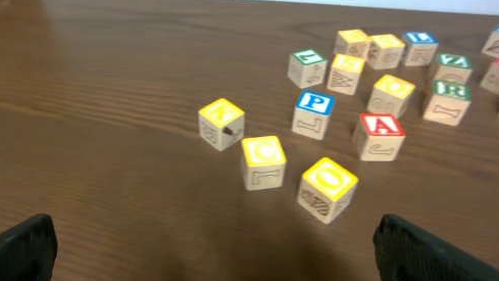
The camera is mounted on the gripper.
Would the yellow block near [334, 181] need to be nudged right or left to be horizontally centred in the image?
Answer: Left.
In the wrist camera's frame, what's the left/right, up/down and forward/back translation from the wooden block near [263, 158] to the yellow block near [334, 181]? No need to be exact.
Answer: Right: 5 cm, down: 1 cm, back: 2 cm.
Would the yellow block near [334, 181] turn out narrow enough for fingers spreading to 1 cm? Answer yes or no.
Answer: No.
